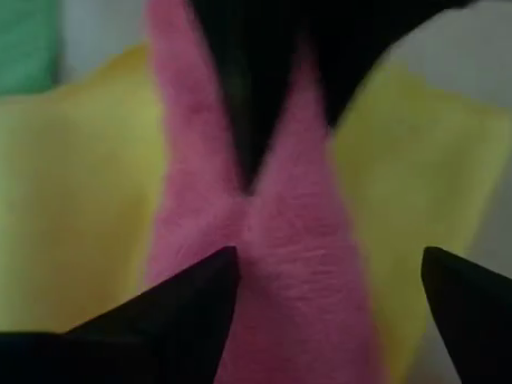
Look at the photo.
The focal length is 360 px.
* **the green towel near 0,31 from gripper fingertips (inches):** 9
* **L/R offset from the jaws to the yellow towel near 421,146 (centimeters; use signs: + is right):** 5
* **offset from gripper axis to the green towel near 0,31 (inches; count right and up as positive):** -7, 3
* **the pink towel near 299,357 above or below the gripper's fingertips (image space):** below
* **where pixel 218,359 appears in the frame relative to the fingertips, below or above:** below
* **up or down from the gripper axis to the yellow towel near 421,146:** up
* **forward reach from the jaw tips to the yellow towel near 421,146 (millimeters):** 74
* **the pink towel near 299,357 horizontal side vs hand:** left
